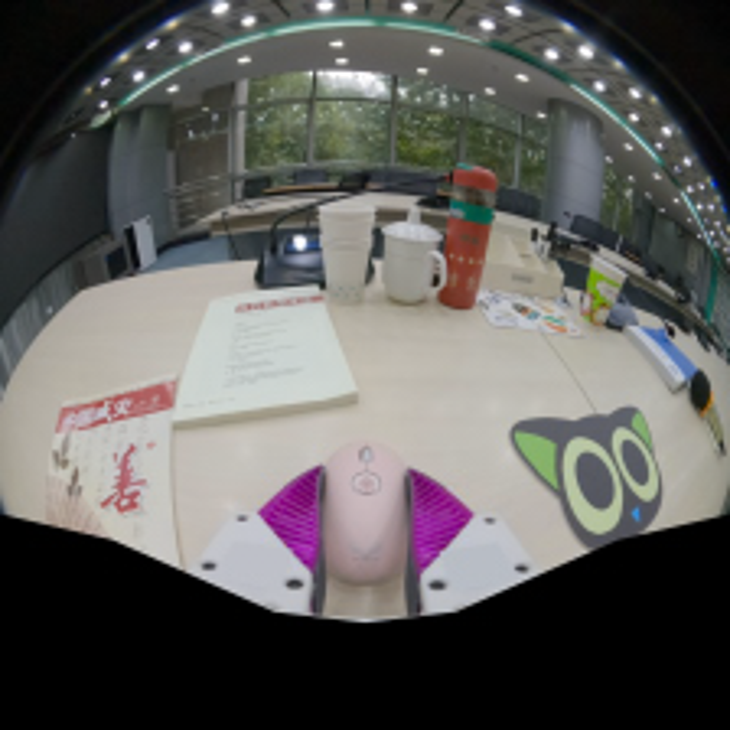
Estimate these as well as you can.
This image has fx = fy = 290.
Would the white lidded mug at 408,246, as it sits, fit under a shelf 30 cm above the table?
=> yes
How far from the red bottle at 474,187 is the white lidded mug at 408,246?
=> 13.0 cm
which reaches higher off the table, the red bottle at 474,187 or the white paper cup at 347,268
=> the red bottle
